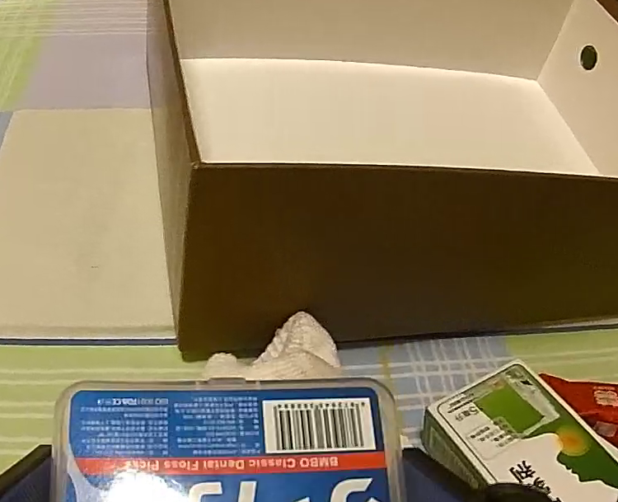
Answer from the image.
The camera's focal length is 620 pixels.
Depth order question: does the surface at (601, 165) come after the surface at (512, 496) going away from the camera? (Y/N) Y
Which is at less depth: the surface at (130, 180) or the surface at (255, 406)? The surface at (255, 406)
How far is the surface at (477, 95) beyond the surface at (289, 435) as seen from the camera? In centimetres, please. 34.9cm
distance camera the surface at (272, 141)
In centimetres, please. 38.8cm
